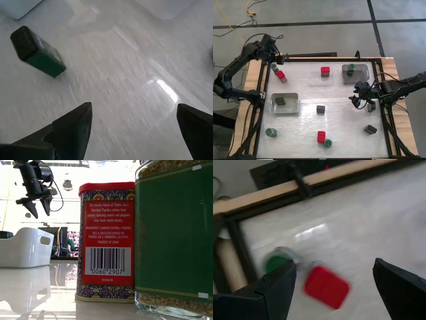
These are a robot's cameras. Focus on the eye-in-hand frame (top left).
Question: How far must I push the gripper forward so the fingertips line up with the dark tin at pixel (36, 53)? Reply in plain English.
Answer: Looking down the gripper's axis, the fingertips are behind the dark tin at pixel (36, 53) by 0.137 m.

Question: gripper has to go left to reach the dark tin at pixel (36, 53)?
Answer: yep

